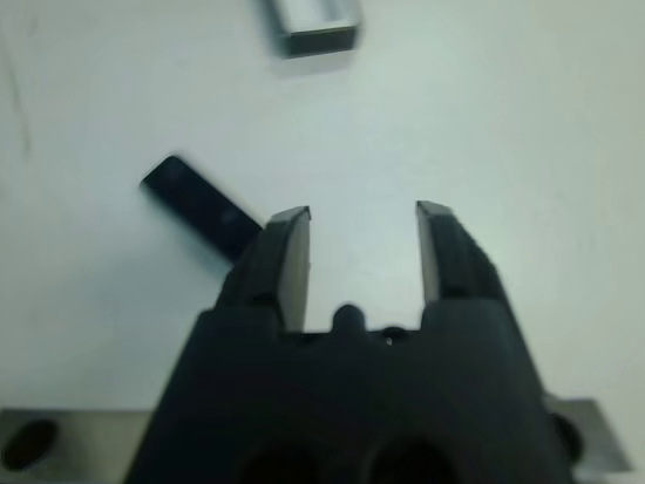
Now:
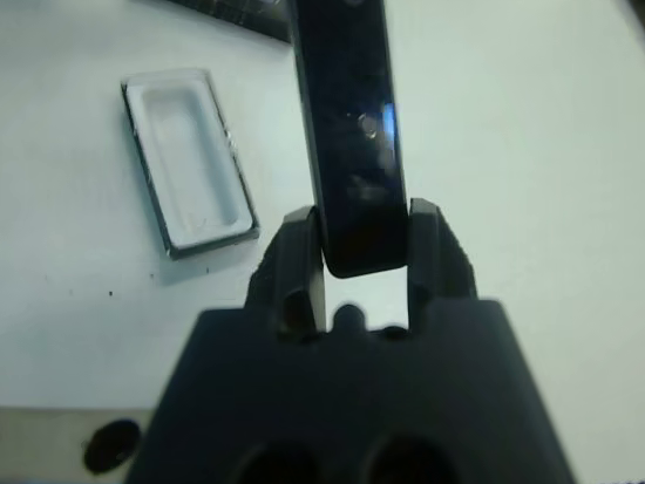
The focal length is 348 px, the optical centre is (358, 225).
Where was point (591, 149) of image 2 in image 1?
out of view
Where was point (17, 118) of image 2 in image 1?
out of view
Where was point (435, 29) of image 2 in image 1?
out of view
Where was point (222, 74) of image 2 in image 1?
out of view
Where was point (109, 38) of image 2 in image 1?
out of view
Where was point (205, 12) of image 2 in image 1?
out of view
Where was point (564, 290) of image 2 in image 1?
out of view
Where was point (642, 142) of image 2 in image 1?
out of view
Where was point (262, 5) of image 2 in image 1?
out of view
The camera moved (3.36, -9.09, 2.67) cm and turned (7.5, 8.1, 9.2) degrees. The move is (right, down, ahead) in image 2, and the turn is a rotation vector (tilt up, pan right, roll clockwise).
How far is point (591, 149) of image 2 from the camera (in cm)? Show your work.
Same point in image 1: out of view, so can't triangulate
Depth by eye ≈ 34.9 cm
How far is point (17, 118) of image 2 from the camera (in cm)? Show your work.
Same point in image 1: out of view, so can't triangulate
Depth by eye ≈ 19.1 cm
